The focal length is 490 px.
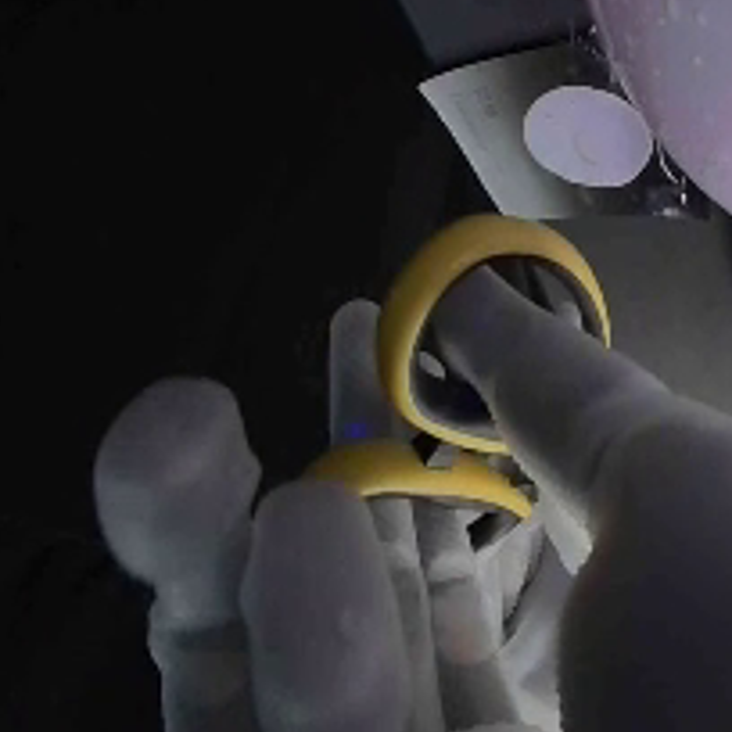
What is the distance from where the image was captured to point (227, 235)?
20.87 inches

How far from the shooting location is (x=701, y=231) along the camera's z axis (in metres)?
0.304

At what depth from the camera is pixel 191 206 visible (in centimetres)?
50.7

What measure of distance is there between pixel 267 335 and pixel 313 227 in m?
0.117

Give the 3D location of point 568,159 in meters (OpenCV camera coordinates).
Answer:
(0.128, -0.117, 0.304)

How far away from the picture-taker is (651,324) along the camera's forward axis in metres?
0.419

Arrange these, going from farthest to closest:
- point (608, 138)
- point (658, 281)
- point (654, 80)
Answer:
point (658, 281) → point (608, 138) → point (654, 80)

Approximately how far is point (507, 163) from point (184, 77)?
34.7 centimetres

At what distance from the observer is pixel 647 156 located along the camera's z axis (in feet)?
0.894

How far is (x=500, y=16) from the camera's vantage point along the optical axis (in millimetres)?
247

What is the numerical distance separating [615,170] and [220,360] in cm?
40.0

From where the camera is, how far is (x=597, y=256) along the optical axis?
0.385m

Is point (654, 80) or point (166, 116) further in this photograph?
point (166, 116)

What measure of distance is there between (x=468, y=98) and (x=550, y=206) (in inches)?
3.96

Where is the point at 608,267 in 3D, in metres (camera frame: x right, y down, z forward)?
(0.206, -0.077, 0.390)

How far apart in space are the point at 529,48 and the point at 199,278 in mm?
374

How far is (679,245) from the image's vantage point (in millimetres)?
327

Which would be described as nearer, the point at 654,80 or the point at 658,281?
the point at 654,80

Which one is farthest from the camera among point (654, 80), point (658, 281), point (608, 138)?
point (658, 281)

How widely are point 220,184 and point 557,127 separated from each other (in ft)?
1.196

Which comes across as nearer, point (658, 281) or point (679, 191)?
point (679, 191)

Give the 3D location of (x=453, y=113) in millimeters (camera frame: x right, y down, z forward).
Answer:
(50, -136, 312)

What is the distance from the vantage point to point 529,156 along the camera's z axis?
315mm
